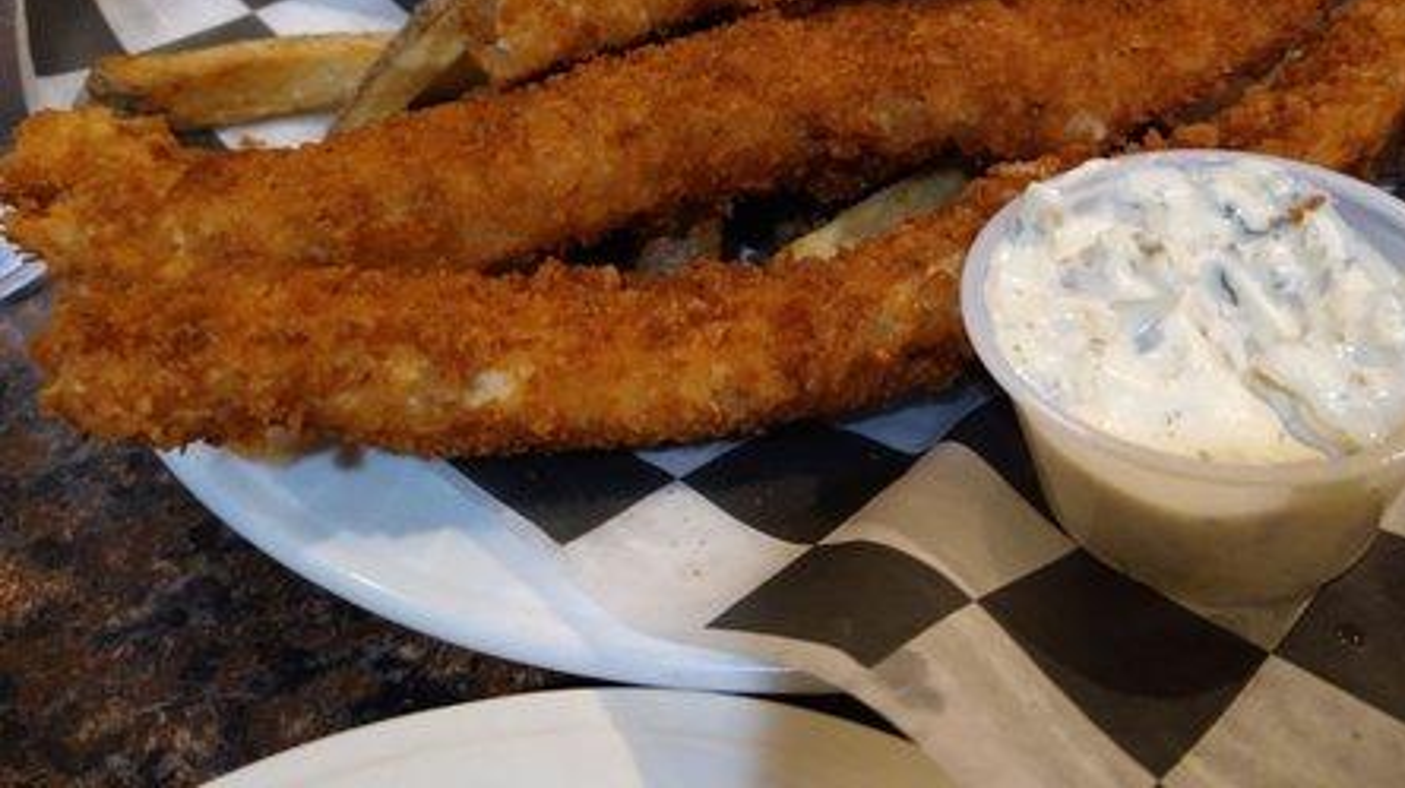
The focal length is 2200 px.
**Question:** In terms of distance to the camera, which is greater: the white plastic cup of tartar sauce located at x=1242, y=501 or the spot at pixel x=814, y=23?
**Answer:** The spot at pixel x=814, y=23

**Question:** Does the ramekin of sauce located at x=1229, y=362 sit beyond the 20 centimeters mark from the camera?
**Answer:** Yep

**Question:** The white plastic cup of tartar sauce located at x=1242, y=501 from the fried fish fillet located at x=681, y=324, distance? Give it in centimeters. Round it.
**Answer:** Roughly 8 centimeters

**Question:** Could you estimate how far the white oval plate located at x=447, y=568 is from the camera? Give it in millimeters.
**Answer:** Roughly 297 millimeters

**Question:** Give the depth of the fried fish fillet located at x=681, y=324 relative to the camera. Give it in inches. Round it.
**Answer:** Roughly 12 inches

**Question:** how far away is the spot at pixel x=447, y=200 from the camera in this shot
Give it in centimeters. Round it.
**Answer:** Roughly 33 centimeters

